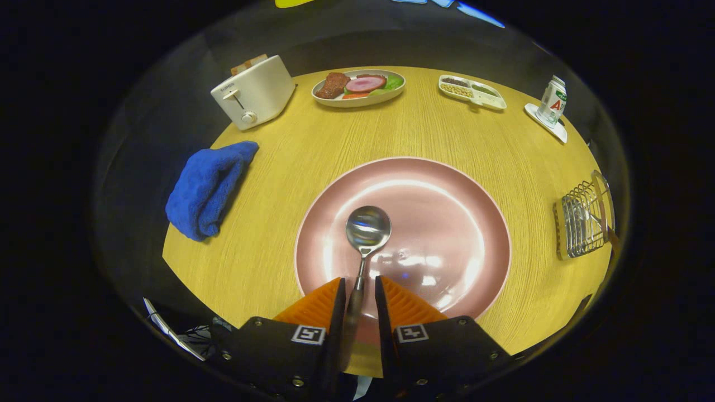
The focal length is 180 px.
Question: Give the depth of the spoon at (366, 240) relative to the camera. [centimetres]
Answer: 16.5

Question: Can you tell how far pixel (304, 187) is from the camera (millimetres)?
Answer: 220

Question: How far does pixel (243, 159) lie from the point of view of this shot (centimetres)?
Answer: 22.3

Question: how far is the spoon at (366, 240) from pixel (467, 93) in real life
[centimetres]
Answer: 41.3

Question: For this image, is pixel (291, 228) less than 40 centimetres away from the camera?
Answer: yes

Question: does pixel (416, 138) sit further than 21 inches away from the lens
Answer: no

